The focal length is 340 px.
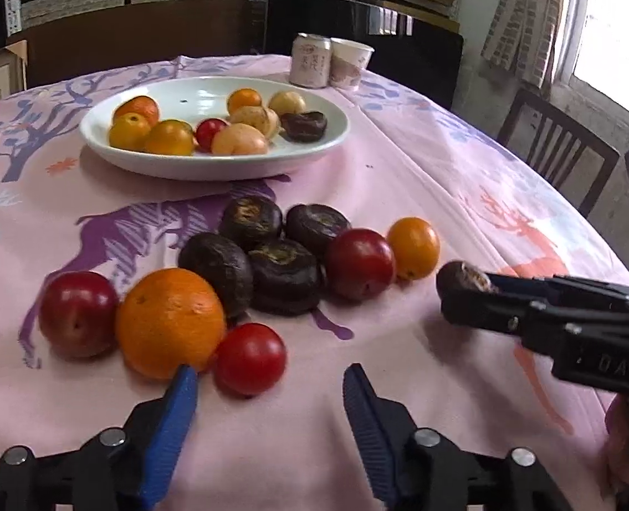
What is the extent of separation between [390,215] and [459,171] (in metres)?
0.150

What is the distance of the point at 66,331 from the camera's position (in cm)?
11.2

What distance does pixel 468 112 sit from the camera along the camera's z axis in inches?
59.64

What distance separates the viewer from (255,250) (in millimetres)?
182

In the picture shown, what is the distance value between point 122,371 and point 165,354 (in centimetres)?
3.4

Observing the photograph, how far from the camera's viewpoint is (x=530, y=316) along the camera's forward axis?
11.8 cm

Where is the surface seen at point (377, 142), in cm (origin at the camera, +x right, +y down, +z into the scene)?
(7.4, -12.8, 36.9)

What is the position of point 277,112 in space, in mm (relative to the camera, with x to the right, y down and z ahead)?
(-34, -147, 327)

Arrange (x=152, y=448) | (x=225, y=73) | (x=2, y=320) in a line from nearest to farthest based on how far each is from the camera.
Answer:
(x=152, y=448) → (x=2, y=320) → (x=225, y=73)

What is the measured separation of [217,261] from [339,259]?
0.200ft

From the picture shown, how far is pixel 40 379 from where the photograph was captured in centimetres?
11.1

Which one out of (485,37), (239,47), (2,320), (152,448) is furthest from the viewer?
(485,37)

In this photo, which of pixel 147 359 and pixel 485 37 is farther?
pixel 485 37

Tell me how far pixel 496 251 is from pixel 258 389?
0.223 metres

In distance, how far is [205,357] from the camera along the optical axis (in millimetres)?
124

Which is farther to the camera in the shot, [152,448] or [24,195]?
[24,195]

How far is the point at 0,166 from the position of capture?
0.233 meters

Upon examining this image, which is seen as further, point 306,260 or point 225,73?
point 225,73

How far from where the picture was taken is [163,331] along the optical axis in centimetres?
11.5

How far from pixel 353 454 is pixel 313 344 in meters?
0.057

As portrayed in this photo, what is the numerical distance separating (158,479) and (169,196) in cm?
20.3

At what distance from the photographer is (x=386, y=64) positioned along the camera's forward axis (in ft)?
4.136

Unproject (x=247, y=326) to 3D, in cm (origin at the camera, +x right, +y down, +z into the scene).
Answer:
(-2.7, 2.9, 13.6)
